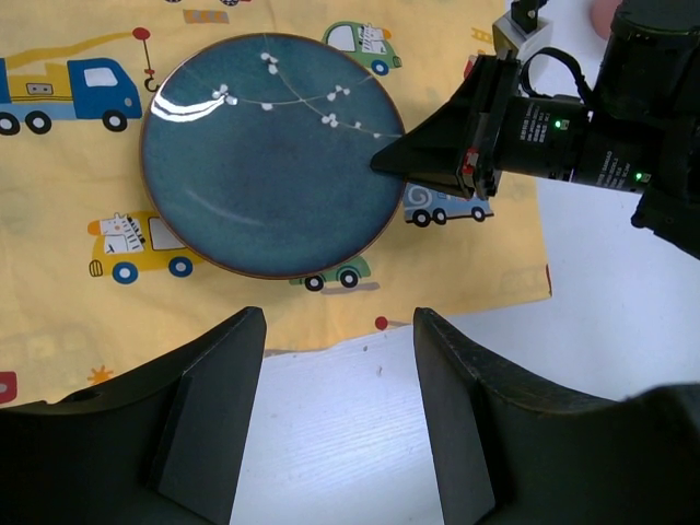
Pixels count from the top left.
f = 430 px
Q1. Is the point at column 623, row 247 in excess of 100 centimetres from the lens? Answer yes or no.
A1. No.

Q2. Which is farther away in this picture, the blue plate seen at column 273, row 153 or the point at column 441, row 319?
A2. blue plate seen at column 273, row 153

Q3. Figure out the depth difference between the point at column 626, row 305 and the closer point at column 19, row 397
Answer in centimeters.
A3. 23.3

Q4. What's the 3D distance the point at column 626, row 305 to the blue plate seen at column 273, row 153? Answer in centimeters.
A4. 49.2

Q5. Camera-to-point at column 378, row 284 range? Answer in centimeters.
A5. 43.6

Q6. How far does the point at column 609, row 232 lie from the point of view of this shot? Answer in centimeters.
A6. 55.6

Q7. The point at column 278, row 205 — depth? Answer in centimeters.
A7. 36.3

